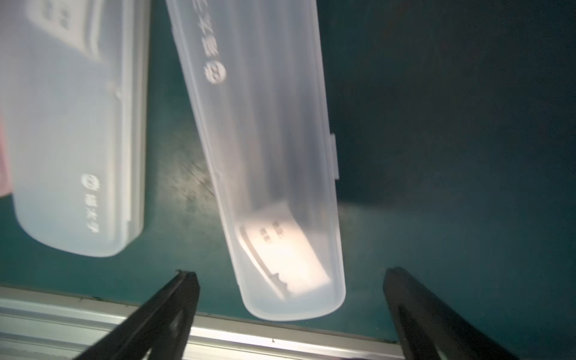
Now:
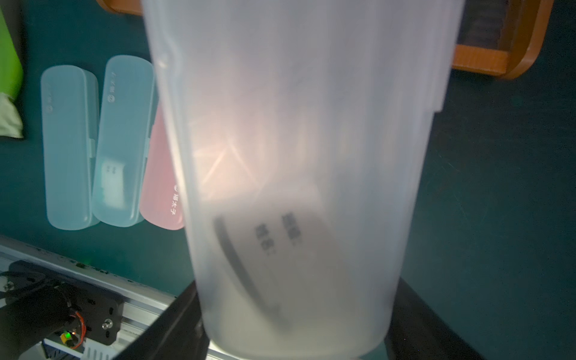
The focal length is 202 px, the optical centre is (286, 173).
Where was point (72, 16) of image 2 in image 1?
out of view
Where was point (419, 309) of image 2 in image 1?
on the gripper
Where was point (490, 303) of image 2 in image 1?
[474, 215]
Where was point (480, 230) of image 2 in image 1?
[470, 88]
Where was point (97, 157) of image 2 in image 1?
out of view
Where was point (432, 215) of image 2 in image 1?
[385, 70]
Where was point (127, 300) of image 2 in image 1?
out of view
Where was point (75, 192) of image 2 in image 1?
out of view
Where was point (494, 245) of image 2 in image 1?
[491, 115]
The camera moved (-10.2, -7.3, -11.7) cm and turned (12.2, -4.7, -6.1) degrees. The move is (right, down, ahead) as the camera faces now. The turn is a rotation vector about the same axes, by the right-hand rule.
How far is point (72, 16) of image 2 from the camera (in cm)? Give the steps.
Match in image 1: out of view, so can't triangulate
Estimated depth ~ 29.5 cm
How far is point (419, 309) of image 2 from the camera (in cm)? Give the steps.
Match in image 1: it moves with the camera, so can't triangulate
Estimated depth ~ 7.3 cm
